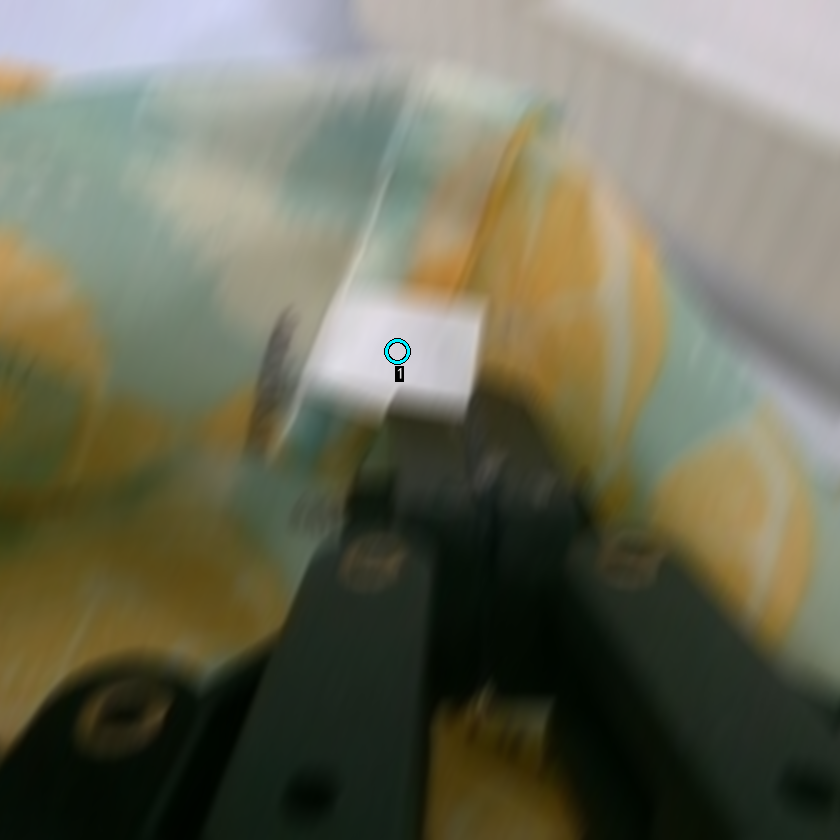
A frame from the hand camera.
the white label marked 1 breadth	0.02 m.
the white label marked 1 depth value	0.10 m.
